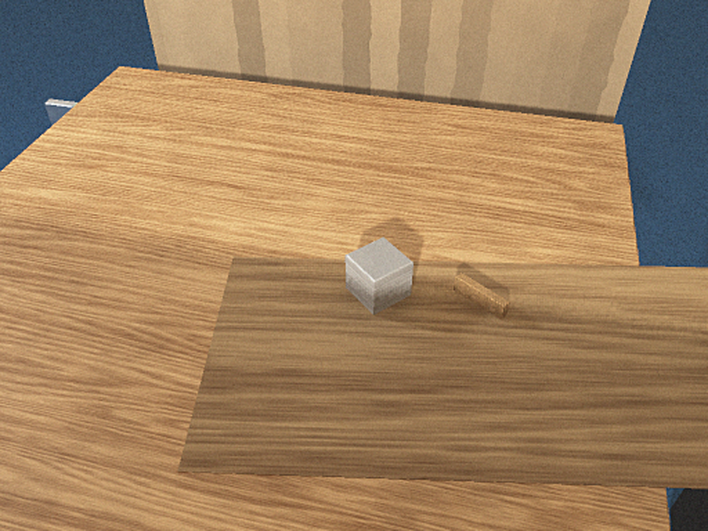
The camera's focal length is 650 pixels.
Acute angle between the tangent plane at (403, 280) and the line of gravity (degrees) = 0
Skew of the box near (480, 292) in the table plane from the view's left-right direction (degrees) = 45
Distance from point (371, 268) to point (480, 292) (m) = 0.107
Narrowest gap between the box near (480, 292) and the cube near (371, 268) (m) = 0.043
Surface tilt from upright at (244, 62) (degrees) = 0
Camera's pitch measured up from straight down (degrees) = 47
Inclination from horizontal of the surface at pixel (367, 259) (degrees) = 0
